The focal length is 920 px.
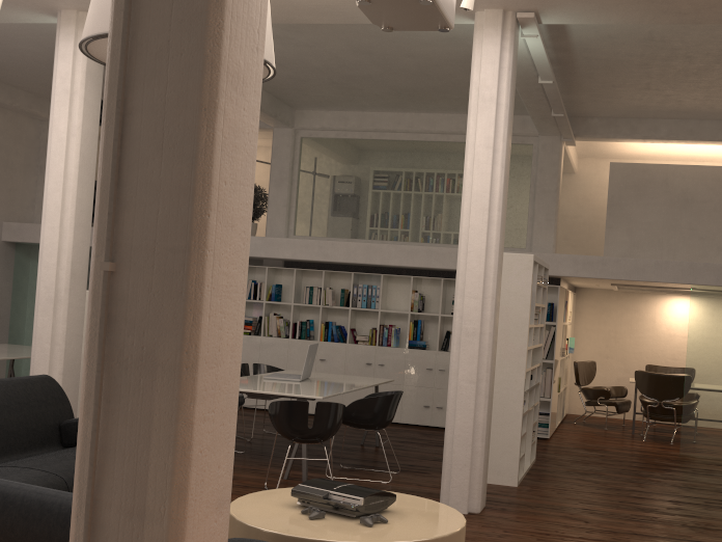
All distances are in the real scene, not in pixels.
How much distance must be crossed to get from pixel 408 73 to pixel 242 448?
226 inches

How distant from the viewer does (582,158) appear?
1898cm

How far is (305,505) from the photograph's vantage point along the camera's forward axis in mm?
6334

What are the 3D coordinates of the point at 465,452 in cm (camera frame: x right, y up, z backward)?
(103, -178, -898)

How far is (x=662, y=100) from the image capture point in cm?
1352

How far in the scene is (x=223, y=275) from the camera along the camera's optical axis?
3122 millimetres

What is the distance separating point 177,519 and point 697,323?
12.5 meters

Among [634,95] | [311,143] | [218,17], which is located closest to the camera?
[218,17]

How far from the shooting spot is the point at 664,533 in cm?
862

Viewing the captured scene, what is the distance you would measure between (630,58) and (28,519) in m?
9.81

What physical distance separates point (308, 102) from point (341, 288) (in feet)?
10.6

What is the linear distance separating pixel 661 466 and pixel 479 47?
6757 millimetres

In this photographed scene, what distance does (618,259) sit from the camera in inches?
550

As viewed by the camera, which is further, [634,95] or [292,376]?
[634,95]

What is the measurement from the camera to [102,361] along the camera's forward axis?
3013 millimetres

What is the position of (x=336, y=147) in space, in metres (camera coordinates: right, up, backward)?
(-0.43, 2.19, -16.54)

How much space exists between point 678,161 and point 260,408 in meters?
9.68

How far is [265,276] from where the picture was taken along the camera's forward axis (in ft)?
54.1

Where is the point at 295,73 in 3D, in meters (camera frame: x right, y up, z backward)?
(-0.97, 2.94, -13.89)

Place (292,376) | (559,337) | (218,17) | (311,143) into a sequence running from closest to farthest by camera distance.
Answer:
(218,17)
(292,376)
(559,337)
(311,143)

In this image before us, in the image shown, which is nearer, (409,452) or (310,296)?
(409,452)

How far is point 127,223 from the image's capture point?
3039 millimetres

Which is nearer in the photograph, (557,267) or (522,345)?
(522,345)
